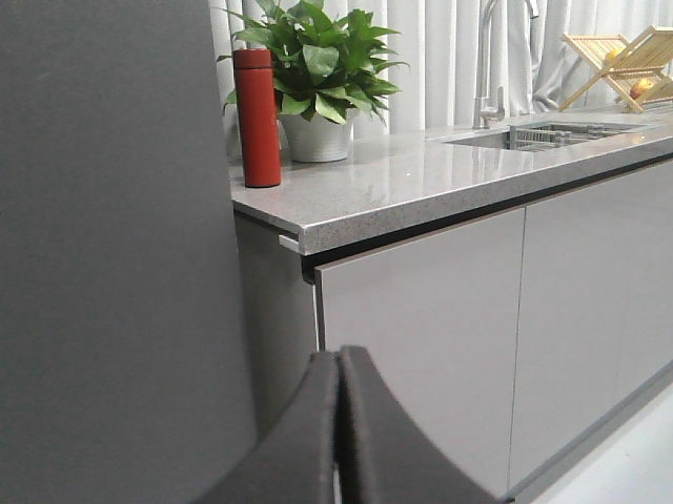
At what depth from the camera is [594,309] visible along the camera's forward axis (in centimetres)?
123.2

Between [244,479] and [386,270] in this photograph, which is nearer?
[244,479]

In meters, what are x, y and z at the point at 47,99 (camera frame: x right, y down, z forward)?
(-0.281, -0.136, 0.499)

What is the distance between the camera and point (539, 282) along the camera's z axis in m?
1.03

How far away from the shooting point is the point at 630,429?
5.428 ft

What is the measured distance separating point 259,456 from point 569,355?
1.27 m

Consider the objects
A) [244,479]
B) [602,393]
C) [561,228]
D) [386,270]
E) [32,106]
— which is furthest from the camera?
[602,393]

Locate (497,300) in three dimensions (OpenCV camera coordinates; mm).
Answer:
(294, 112, 965)

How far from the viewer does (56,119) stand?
50.5 centimetres

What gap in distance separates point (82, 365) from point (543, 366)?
3.040 feet

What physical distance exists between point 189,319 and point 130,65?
310mm

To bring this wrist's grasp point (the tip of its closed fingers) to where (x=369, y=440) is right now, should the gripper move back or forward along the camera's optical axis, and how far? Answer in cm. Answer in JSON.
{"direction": "back", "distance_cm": 4.0}

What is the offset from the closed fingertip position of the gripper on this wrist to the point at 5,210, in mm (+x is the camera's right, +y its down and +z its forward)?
(-318, -61, 375)

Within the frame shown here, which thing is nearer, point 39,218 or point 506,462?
point 39,218

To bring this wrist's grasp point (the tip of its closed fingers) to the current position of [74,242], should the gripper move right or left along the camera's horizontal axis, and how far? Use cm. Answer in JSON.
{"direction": "left", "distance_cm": 27.5}

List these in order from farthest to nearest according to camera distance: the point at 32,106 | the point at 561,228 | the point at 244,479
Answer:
the point at 561,228 > the point at 32,106 > the point at 244,479

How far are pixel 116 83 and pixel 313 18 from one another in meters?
0.59

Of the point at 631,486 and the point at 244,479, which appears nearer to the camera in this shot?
the point at 244,479

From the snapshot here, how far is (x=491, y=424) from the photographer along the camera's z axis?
3.440 ft

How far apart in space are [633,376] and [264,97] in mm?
1318

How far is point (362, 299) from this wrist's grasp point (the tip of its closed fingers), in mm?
652

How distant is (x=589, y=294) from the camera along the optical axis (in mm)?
1196

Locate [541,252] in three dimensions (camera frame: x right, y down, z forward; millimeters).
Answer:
(392, 22, 1012)

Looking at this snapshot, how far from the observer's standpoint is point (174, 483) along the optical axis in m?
0.69

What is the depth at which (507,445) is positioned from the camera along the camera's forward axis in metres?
1.11

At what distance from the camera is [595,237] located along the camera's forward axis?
1145 mm

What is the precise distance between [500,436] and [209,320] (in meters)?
0.71
